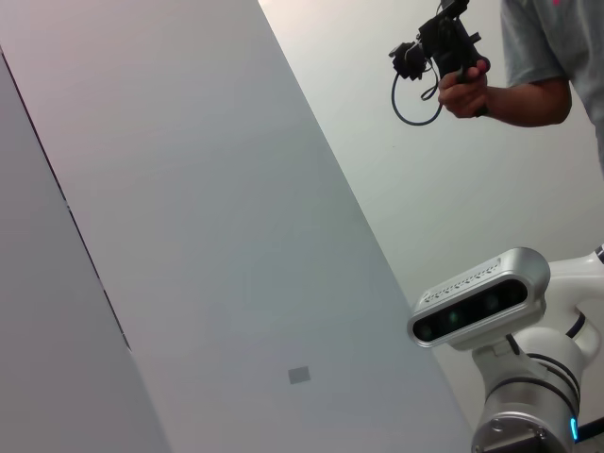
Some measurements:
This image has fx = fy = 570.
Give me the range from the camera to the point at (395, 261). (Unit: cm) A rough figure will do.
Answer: 245 cm
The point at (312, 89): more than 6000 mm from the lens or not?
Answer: no
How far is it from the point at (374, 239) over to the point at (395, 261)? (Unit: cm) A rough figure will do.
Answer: 157 cm
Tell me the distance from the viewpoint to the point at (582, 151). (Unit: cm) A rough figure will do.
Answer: 210 cm
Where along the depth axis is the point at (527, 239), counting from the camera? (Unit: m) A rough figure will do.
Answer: 2.21 m
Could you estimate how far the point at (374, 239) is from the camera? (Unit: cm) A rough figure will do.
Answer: 91 cm
